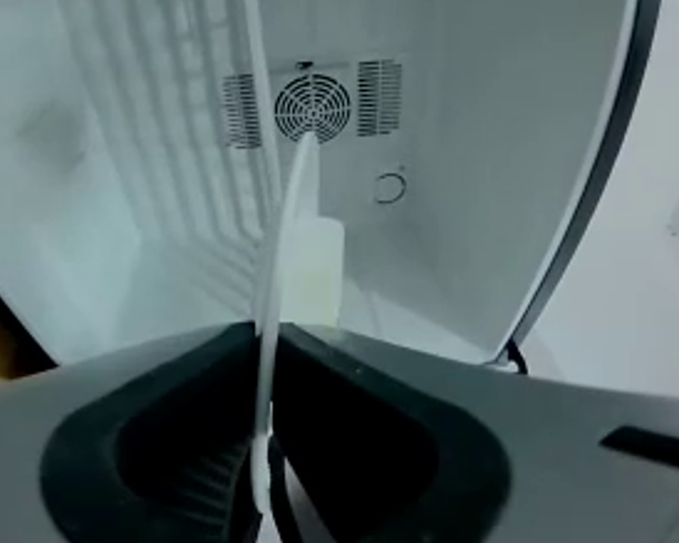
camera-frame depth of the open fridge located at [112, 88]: 28.6 centimeters.
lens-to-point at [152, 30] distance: 25.4 centimeters.
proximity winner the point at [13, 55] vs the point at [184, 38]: The point at [13, 55].
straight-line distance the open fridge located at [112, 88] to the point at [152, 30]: 7.5 centimeters.
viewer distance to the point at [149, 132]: 33.3 centimeters.
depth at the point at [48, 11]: 20.4 centimeters.
